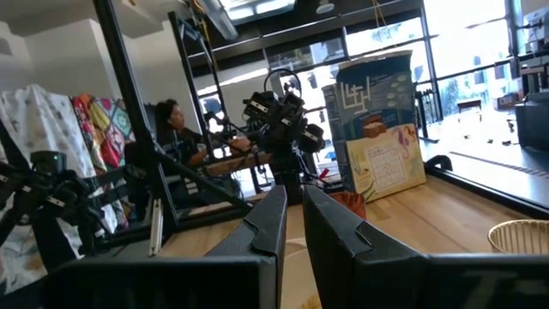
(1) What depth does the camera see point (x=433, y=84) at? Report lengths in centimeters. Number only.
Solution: 379.8
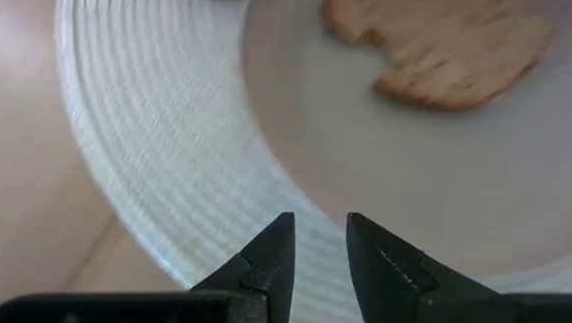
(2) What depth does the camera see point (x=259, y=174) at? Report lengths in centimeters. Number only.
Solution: 12.7
